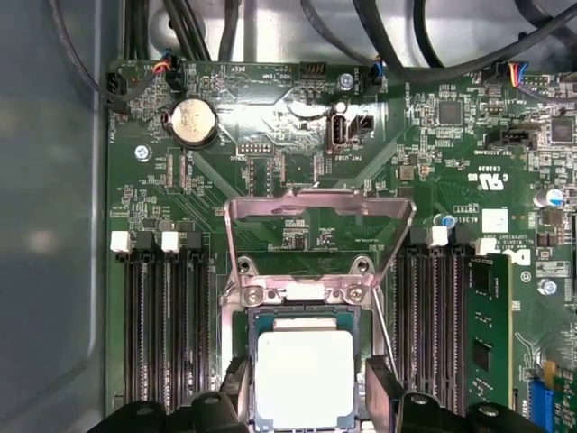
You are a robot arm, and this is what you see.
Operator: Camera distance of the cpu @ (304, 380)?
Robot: Estimated at 6.3 in.
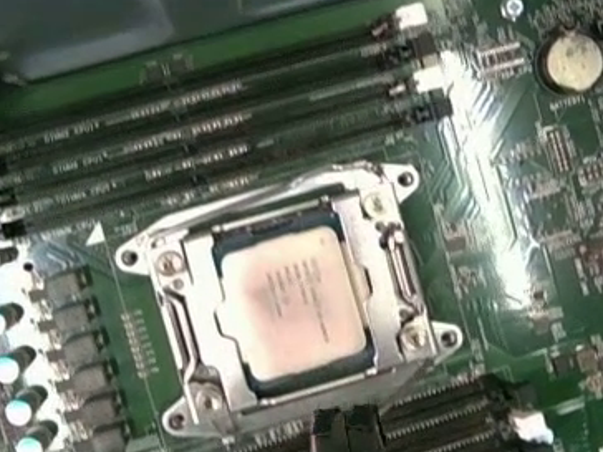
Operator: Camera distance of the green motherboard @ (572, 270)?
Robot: Estimated at 9.0 in.
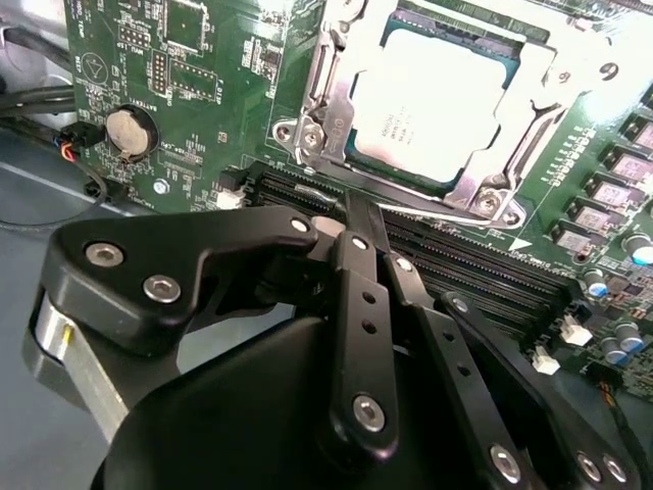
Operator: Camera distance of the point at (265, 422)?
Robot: Estimated at 2.5 in.
